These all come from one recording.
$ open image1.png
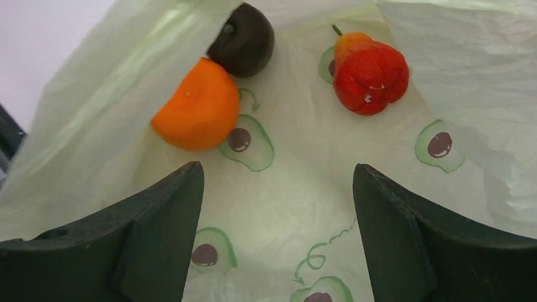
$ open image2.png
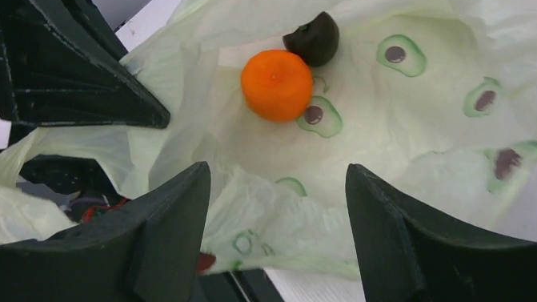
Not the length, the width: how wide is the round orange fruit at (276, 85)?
About 0.077 m
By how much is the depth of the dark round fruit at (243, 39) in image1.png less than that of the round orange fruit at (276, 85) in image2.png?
0.073 m
